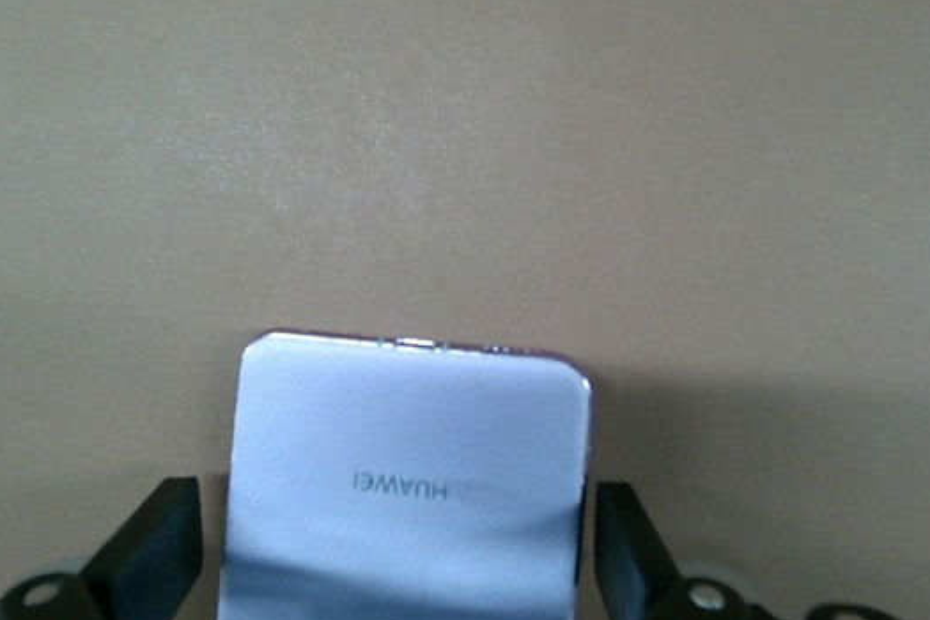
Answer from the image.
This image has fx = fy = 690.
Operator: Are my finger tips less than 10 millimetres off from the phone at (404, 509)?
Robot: No
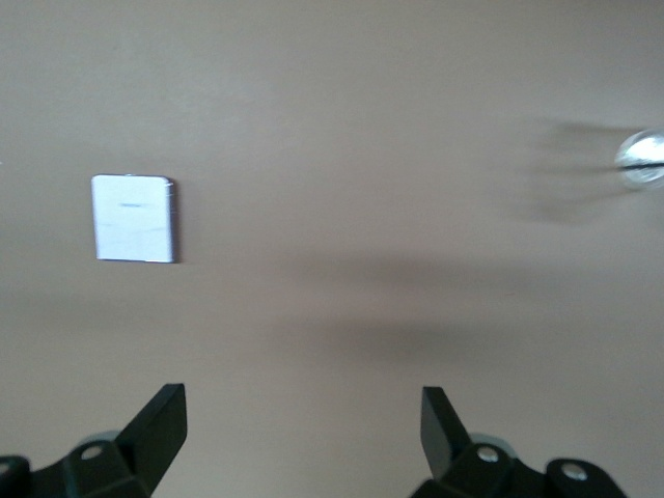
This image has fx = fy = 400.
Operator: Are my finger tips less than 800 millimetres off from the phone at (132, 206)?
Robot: Yes
